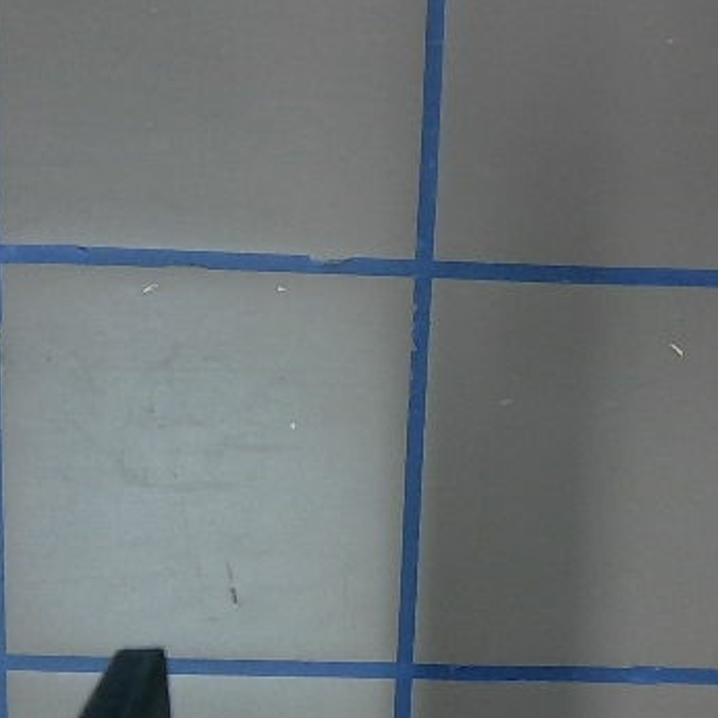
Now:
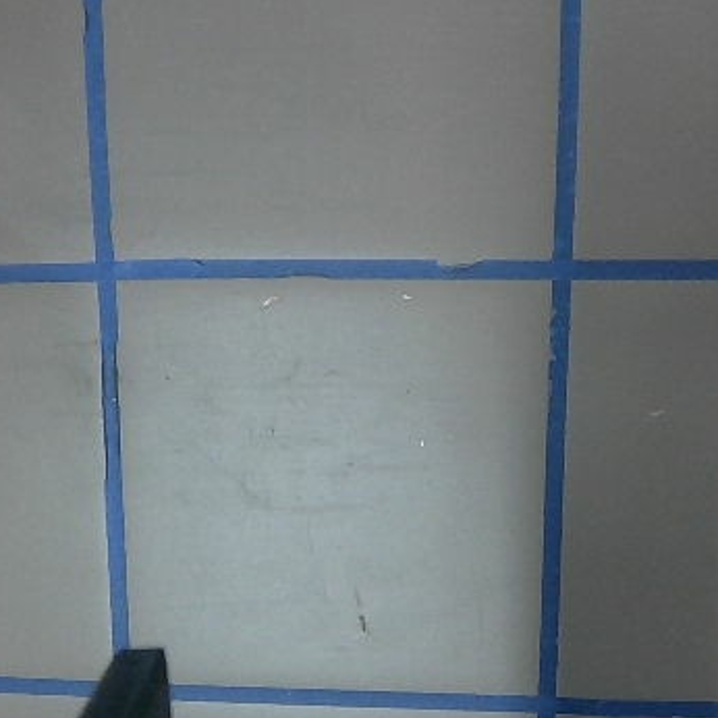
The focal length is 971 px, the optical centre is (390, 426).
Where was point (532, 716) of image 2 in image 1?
[391, 682]
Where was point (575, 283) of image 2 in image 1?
[436, 281]
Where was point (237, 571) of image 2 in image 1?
[113, 546]
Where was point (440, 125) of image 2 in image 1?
[315, 131]
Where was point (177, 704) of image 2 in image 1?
[51, 675]
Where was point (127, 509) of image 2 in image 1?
[6, 485]
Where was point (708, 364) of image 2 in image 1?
[552, 358]
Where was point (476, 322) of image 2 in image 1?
[344, 314]
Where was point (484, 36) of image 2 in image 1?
[356, 52]
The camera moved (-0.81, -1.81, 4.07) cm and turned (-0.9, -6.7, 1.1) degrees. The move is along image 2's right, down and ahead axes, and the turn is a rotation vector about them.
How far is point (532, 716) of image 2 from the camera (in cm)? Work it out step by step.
Match in image 1: (391, 682)
Lens distortion: small
Without the rotation = (391, 682) rotated by (0.9, 6.7, -1.1) degrees = (510, 666)
Shift in y = 666 - 716 = -50 px
Pixels from centre = 666 - 426 = 240 px
Depth = (focal length · move down - pixels from centre · move ahead) / shift = (971 · (-1.81) - 240 · 4.07) / (-50) = (-1757.51 - 976.8) / (-50) = -2734.31 / (-50) = 54.7 cm
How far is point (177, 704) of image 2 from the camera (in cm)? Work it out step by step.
Match in image 1: (51, 675)
Lens distortion: small
Without the rotation = (51, 675) rotated by (0.9, 6.7, -1.1) degrees = (179, 656)
Shift in y = 656 - 704 = -48 px
Pixels from centre = 656 - 426 = 230 px
Depth = (focal length · move down - pixels from centre · move ahead) / shift = (971 · (-1.81) - 230 · 4.07) / (-48) = (-1757.51 - 936.1) / (-48) = -2693.61 / (-48) = 56.1 cm
